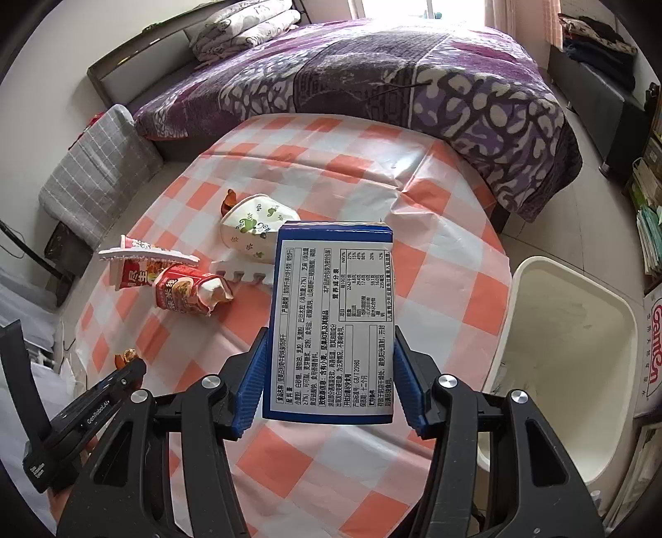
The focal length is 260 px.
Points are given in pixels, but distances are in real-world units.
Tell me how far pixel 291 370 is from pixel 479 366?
16.8cm

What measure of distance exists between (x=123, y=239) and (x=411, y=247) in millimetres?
346

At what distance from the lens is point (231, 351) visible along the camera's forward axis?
0.237 metres

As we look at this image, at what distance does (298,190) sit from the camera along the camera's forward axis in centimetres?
32.5

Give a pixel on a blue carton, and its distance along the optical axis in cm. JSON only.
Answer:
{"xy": [331, 323], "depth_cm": 10.6}

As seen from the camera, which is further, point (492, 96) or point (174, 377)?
point (492, 96)

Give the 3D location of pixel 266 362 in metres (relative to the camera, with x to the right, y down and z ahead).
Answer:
(-0.028, 0.039, 0.102)

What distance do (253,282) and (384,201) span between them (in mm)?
170

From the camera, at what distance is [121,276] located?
9.63 inches

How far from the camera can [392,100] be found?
0.367 metres

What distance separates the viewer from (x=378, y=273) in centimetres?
11.3

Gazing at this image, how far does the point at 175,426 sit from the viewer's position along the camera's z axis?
6.1 cm

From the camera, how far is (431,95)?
0.329 m

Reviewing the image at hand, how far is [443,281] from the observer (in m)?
0.226

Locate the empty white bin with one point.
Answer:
(571, 331)

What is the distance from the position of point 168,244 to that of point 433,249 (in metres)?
0.377

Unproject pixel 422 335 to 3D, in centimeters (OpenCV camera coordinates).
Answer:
(7.9, 5.6, 20.7)

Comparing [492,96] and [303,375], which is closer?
[303,375]

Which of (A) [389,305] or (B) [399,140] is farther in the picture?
(B) [399,140]
